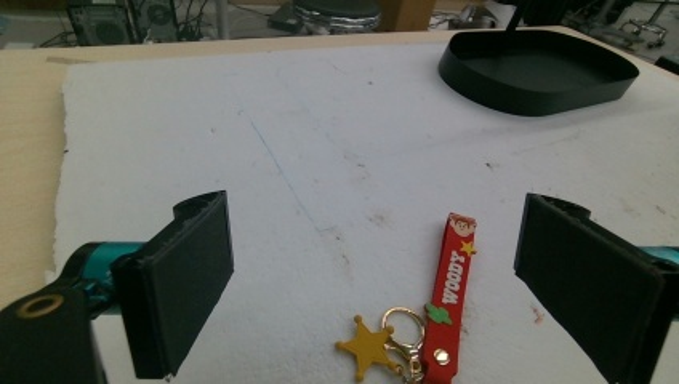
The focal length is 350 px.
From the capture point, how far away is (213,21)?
1.906 m

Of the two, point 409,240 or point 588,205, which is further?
point 588,205

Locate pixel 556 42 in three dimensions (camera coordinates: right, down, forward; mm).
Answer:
(336, -229, 528)

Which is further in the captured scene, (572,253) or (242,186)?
(242,186)

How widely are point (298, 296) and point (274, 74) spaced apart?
251mm

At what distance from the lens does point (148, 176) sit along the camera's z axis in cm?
22.8

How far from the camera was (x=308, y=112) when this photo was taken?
312mm

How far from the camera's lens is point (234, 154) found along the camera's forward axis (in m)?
0.256

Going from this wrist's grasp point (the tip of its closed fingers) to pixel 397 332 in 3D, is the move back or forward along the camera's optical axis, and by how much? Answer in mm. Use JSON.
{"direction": "forward", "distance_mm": 65}

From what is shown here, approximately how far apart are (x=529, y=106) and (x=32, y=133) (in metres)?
0.442

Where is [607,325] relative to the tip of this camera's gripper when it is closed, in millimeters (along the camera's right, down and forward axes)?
(42, 20, -45)

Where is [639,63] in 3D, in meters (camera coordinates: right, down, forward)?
(0.562, -0.238, 0.641)

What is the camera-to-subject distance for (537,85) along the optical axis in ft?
1.448

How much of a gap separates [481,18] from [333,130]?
243.9cm

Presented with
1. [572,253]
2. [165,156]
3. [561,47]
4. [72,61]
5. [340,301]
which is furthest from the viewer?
[561,47]

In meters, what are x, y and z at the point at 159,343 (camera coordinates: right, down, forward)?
(-0.034, 0.029, 0.065)

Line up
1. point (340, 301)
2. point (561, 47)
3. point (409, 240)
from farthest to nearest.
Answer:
point (561, 47) → point (409, 240) → point (340, 301)

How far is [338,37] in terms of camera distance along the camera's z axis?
0.501m

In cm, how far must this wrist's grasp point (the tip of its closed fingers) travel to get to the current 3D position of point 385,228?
11.7

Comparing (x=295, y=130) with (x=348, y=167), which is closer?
(x=348, y=167)

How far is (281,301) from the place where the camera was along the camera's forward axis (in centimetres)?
18.0

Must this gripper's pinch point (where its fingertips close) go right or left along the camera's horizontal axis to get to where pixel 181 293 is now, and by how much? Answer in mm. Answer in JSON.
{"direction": "left", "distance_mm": 43}

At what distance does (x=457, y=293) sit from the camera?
18.9cm

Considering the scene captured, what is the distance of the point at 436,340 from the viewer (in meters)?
0.170

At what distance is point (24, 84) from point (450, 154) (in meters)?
0.368

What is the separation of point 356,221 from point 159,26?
5.033 feet

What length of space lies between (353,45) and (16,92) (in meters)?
0.365
